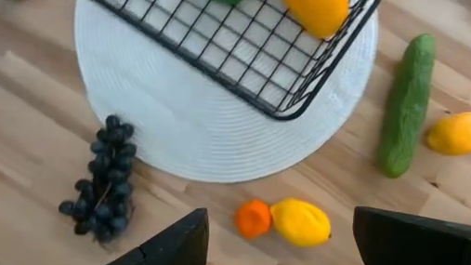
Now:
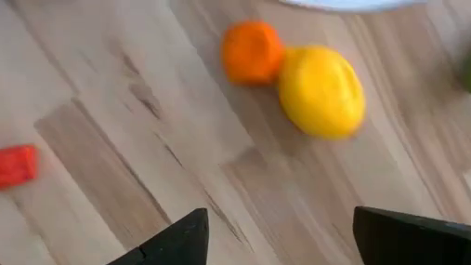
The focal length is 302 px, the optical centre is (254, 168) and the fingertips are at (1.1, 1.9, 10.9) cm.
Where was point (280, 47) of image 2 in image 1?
[266, 212]
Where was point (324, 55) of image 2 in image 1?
[292, 206]
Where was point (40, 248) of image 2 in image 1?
out of view
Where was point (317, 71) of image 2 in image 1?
[292, 216]
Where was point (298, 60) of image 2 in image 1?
[280, 213]
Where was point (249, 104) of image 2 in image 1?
[268, 243]
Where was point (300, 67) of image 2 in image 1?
[282, 216]
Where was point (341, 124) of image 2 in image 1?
[319, 236]
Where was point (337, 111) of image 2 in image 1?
[313, 231]
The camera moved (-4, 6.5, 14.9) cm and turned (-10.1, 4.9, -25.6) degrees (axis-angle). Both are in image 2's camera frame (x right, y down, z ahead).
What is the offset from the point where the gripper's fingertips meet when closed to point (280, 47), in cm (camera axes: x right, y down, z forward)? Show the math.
In image 1: (266, 212)
Lens distortion: small
With the camera's turn undone = (266, 212) rotated by (10.1, -4.9, 25.6) degrees = (233, 155)
Disparity in y = 155 - 47 = 108 px
Pixels from centre = 155 - 168 = -13 px
Depth = (focal length · move down - pixels from centre · move ahead) / disparity = (302 · 6.5 - (-13) · 14.9) / 108 = (1963 - (-193.7)) / 108 = 2156.7 / 108 = 20.0 cm
Right of the camera = (x - centre x) · depth / focal length = (280 - 254) · 20.0 / 302 = 1.7 cm
Down from the camera = (y - centre y) · depth / focal length = (47 - 168) · 20.0 / 302 = -8.0 cm
From the fingertips = (right, down, depth) - fingertips = (1.7, -8.0, 20.0) - (1.1, 1.9, 10.9) = (0.6, -9.9, 9.1) cm
If I closed now, would that point be between the fingertips? no
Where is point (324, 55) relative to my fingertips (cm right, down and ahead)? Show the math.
In image 1: (292, 206)
Lens distortion: small
With the camera's turn undone = (292, 206) rotated by (10.1, -4.9, 25.6) degrees = (258, 161)
Disparity in y = 161 - 55 = 106 px
Pixels from centre = 161 - 168 = -7 px
Depth = (focal length · move down - pixels from centre · move ahead) / disparity = (302 · 6.5 - (-7) · 14.9) / 106 = (1963 - (-104.3)) / 106 = 2067.3 / 106 = 19.5 cm
Right of the camera = (x - centre x) · depth / focal length = (324 - 254) · 19.5 / 302 = 4.5 cm
Down from the camera = (y - centre y) · depth / focal length = (55 - 168) · 19.5 / 302 = -7.3 cm
From the fingertips = (right, down, depth) - fingertips = (4.5, -7.3, 19.5) - (1.1, 1.9, 10.9) = (3.4, -9.2, 8.6) cm
If I closed now, would that point be between the fingertips? no
